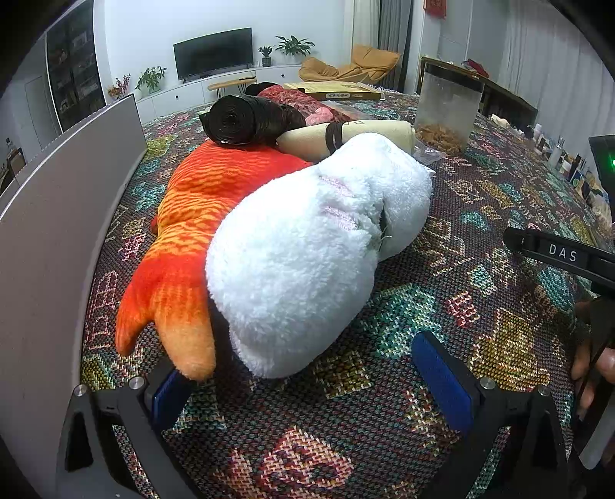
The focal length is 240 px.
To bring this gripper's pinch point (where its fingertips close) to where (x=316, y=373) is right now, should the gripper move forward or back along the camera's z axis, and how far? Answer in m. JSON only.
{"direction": "back", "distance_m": 0.028}

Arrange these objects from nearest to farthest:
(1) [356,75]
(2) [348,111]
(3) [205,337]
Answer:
1. (3) [205,337]
2. (2) [348,111]
3. (1) [356,75]

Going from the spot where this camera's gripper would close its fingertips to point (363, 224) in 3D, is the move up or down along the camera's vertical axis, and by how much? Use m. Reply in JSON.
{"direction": "up", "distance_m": 0.050}

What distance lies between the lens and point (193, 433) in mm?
79

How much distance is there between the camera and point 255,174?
5.03 inches

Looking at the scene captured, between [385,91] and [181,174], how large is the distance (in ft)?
2.009

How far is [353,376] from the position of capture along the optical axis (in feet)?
0.330

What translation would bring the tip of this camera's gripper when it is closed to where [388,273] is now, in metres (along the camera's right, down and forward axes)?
(0.046, -0.029, 0.007)

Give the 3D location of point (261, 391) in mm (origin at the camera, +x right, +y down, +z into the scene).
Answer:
(-23, 58, 96)

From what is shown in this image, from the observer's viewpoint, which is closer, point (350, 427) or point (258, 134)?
point (350, 427)

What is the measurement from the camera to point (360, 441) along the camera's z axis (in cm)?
8.2

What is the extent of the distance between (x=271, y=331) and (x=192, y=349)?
2.9 cm

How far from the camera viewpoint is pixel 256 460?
0.245ft

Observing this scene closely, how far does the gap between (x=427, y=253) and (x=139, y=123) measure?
39.2 cm

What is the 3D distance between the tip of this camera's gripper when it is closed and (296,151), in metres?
0.127

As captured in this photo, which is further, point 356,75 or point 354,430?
point 356,75

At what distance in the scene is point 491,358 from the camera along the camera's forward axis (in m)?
0.100

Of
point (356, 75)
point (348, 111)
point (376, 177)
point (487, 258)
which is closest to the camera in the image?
point (376, 177)

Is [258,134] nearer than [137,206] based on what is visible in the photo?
Yes

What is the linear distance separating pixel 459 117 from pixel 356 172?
0.257 metres

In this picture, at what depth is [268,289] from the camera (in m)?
0.064

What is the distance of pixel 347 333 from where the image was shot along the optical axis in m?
0.116

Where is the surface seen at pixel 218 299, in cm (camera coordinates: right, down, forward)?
(-2.7, 1.0, 6.5)

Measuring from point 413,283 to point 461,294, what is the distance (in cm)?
3.5

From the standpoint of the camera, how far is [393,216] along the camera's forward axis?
10.3 centimetres

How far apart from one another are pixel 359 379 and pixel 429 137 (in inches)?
12.04

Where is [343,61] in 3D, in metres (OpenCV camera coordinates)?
(0.370, -2.318, 1.955)
